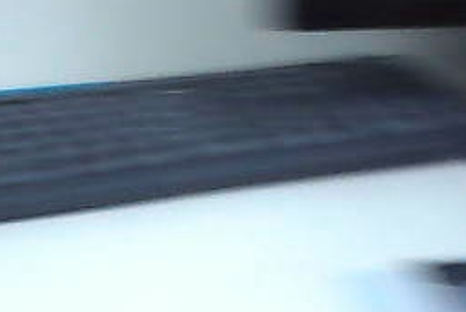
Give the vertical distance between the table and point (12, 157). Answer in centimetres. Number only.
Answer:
2
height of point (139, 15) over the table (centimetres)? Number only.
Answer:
4
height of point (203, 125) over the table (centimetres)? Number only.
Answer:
2
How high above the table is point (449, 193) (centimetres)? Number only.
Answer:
0
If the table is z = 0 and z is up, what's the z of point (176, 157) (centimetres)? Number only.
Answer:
2
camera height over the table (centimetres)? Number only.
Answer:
19
